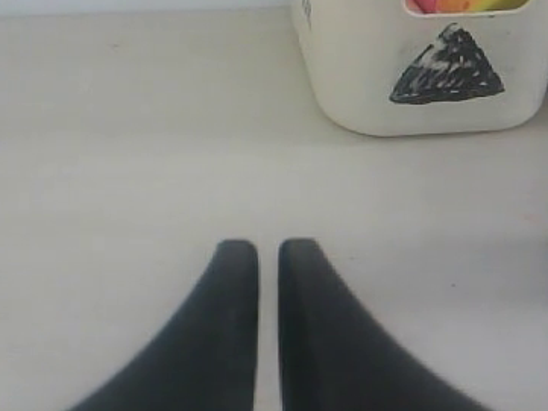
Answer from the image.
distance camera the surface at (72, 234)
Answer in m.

0.427

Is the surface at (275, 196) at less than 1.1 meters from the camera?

Yep.

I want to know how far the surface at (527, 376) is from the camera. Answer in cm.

34.8

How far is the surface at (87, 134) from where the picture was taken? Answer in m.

0.510

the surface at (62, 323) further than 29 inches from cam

Nope.

